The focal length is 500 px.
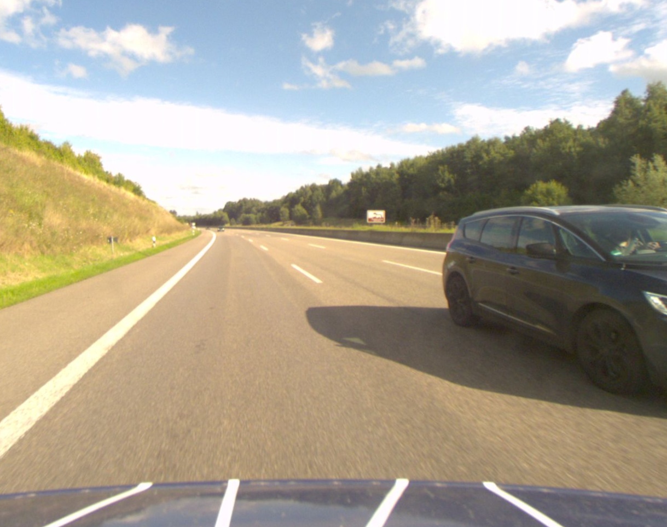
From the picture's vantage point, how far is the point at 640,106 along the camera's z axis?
75.5 m

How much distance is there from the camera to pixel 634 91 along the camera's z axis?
76748mm

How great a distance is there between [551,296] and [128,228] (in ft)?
127

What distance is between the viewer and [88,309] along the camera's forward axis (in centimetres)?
966

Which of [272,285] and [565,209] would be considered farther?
[565,209]

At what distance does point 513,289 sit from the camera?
6677 mm

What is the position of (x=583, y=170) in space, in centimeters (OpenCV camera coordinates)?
(3278, -1307, 7634)

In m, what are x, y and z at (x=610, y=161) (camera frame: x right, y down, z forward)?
(34.93, -13.76, 73.75)

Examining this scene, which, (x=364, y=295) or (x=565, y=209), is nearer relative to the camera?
(x=364, y=295)

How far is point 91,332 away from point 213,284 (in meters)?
5.89

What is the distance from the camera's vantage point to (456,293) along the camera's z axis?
303 inches

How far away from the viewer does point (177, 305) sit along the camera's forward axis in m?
10.0

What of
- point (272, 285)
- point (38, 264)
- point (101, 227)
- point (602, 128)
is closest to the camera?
point (272, 285)

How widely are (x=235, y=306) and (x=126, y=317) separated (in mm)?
2181

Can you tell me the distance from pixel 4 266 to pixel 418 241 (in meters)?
21.8

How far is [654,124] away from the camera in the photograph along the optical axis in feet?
227

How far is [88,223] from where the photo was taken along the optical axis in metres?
29.7

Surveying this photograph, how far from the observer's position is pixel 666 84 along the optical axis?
7534 centimetres

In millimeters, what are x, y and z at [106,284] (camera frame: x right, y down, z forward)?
(-6787, 663, 13715)

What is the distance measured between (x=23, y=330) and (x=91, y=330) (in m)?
1.17

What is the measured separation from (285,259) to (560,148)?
222 feet

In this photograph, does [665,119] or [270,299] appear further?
[665,119]

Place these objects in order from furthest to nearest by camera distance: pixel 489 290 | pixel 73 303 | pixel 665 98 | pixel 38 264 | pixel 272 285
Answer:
pixel 665 98
pixel 38 264
pixel 272 285
pixel 73 303
pixel 489 290
